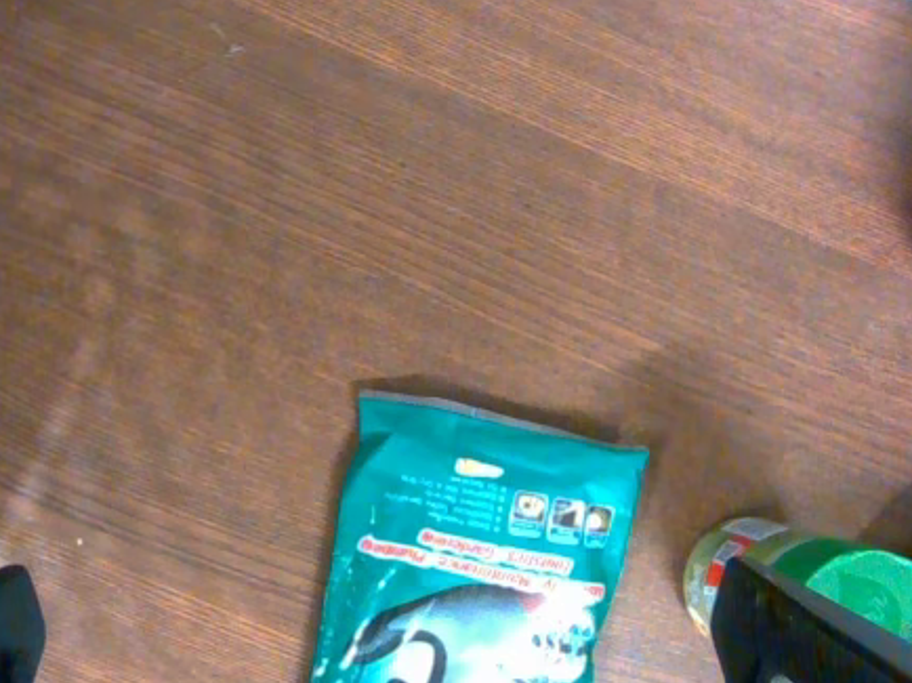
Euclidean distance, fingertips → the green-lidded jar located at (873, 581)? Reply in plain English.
I'd put it at 25.3 cm.

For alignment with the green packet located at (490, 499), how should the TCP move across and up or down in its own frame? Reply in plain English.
In the end effector's frame, pointing the fingers straight at the green packet located at (490, 499) calls for a shift of 5.0 cm right and 12.2 cm down.

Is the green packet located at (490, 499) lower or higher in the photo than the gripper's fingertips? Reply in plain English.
In the photo, the green packet located at (490, 499) appears higher than the gripper's fingertips.

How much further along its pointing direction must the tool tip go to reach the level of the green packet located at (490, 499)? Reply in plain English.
Still 18.2 cm.

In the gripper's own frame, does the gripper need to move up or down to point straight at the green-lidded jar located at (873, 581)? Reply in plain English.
For pointing at the green-lidded jar located at (873, 581), the required vertical shift in the gripper frame is down.

